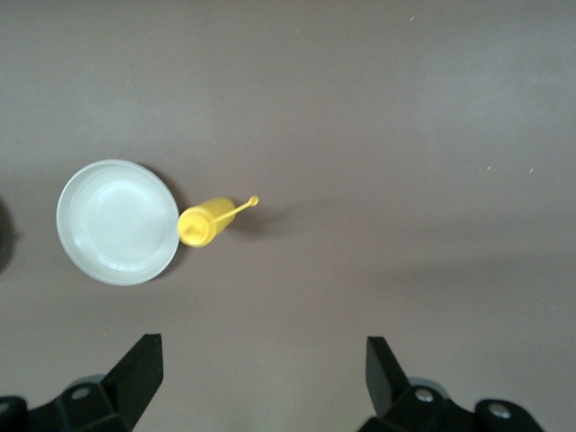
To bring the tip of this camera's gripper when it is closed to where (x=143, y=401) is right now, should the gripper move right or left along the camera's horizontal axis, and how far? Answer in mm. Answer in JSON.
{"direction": "left", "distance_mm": 45}

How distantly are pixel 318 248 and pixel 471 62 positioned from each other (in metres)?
0.362

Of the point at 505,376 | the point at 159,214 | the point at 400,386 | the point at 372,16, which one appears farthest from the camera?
the point at 505,376

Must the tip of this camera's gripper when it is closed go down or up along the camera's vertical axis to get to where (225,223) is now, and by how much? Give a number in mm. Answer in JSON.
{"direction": "up", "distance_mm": 51}

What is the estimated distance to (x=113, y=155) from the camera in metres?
0.551

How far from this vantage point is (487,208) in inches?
21.51

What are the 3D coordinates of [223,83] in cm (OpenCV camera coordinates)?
(-10.1, -20.4, 52.6)

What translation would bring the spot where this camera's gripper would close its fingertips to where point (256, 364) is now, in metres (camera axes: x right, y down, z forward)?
(-0.047, 0.198, 0.442)

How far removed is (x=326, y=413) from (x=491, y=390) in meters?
0.291

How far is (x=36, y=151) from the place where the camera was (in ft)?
1.818

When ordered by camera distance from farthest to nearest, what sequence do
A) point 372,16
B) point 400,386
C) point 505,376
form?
point 505,376
point 372,16
point 400,386

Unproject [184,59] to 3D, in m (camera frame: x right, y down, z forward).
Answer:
(-0.160, -0.238, 0.523)

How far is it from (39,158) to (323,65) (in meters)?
0.475

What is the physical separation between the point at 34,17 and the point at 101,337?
522mm

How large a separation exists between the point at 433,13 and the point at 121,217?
22.36 inches

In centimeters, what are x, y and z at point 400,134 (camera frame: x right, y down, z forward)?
(16.9, -12.7, 53.1)

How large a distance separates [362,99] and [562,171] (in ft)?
1.081

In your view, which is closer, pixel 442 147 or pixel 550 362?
pixel 442 147

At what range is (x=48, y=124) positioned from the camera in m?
0.546

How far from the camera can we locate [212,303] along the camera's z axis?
1.932 ft

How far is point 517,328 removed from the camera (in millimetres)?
579

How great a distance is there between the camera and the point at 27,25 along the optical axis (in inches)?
20.53

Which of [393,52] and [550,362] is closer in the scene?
[393,52]

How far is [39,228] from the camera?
0.576 metres

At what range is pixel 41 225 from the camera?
575 mm

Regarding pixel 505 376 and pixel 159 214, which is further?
pixel 505 376

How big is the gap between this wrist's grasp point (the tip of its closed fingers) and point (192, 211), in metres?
0.286
